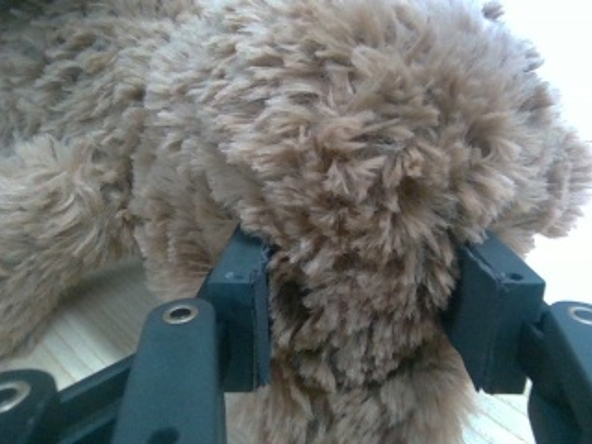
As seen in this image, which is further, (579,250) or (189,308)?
(579,250)

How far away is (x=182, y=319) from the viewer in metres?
0.069

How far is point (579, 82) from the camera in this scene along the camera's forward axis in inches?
15.76

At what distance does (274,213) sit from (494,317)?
0.046 metres

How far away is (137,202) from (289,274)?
58 millimetres

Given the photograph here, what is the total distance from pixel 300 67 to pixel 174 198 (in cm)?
4.6

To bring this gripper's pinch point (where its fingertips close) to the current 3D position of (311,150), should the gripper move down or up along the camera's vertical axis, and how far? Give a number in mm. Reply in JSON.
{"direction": "up", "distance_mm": 20}

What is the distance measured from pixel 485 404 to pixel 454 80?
0.109 m

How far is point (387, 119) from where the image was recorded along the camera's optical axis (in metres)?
0.079

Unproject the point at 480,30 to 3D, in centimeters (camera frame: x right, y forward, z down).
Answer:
(4.0, 8.5, -4.2)

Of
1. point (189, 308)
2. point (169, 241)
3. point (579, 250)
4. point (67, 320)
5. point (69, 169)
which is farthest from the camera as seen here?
point (579, 250)

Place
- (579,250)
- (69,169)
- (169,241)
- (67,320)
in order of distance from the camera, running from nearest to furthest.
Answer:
(169,241)
(69,169)
(67,320)
(579,250)

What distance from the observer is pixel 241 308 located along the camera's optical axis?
0.073m

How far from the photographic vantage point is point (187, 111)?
96mm

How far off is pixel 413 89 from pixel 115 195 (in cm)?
10.5

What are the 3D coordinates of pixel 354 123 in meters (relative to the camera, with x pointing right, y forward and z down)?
(0.011, 0.078, -0.019)

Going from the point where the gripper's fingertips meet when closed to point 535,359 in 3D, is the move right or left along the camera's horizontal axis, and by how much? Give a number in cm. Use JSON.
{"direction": "right", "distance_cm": 2.6}

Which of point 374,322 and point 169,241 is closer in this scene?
point 374,322

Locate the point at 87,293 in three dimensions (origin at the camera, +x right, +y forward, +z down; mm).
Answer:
(-88, 176, 30)

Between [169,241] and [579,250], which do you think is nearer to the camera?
[169,241]

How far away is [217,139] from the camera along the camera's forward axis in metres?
0.086

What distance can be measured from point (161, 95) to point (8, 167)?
0.242 feet

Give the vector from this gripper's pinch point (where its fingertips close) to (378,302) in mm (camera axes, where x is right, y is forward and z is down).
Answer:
(0, -30, 10)

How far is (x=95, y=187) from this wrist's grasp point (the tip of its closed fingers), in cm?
8.6

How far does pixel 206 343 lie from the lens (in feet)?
0.202

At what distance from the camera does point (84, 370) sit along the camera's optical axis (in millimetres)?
149

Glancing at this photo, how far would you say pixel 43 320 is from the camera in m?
0.160
